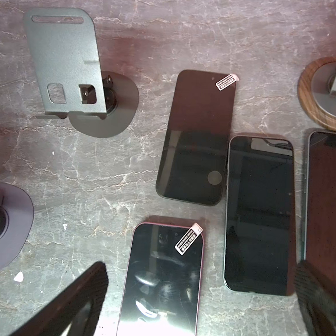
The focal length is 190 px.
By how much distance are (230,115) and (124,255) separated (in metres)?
0.181

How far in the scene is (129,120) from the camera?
0.796 feet

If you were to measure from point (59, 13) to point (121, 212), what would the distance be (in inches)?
6.85

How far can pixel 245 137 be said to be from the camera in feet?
0.672

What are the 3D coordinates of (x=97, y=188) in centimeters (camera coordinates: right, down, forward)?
(-7.5, 2.1, 23.1)

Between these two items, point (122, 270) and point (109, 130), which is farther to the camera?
point (109, 130)

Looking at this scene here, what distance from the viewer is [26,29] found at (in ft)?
0.588

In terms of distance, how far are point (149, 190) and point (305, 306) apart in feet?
0.544

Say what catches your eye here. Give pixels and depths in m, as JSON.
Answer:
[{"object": "pink-edged phone", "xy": [164, 279], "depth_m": 0.190}]

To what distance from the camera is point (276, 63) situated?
22.9 centimetres

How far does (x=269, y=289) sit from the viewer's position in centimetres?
17.4

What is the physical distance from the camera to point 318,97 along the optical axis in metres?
0.201

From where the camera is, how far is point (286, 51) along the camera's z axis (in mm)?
230

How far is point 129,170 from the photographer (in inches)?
9.02

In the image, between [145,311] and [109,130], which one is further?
[109,130]

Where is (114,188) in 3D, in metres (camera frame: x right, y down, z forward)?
(-0.056, 0.021, 0.227)

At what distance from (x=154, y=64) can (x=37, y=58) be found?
0.403 feet
